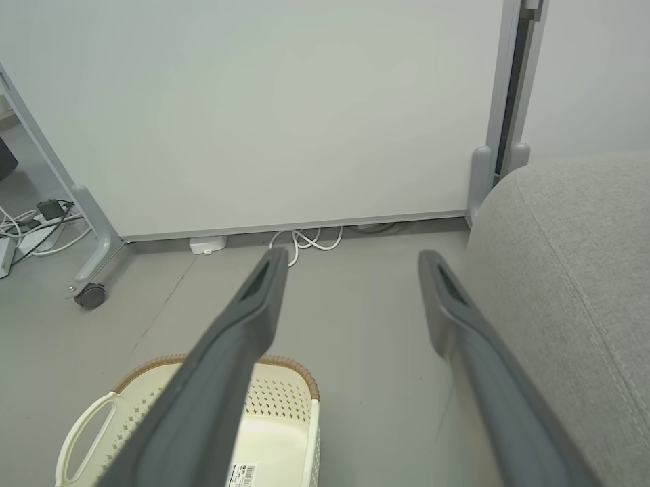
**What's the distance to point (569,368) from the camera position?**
22.6 centimetres

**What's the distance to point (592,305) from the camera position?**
23.2 centimetres

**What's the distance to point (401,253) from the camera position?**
81.0 centimetres

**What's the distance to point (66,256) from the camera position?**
104.9 centimetres

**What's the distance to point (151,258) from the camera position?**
96.4 centimetres

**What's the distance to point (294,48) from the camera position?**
59.5 centimetres

